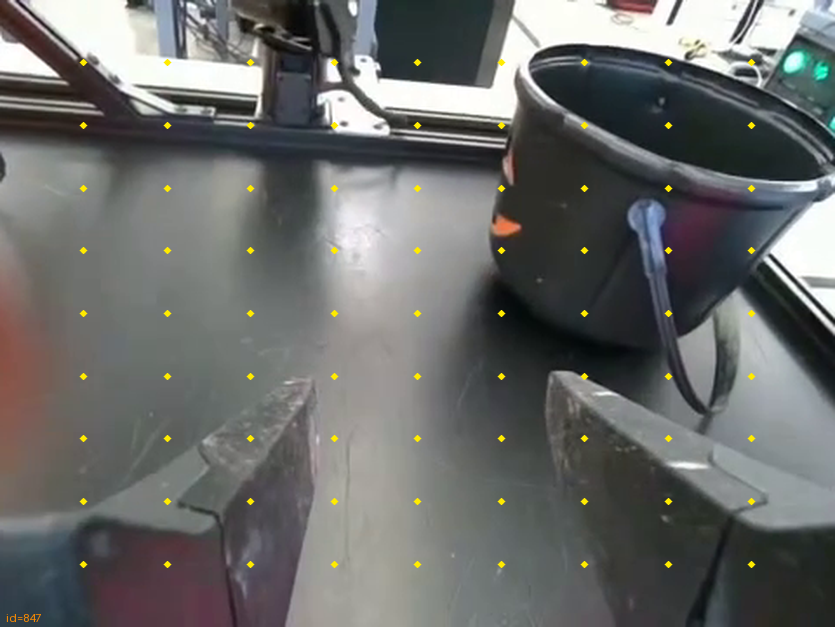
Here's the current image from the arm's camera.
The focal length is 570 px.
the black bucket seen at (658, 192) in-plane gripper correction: 4.6 in right, 0.6 in up.
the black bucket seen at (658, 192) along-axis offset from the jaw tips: 6.5 in.
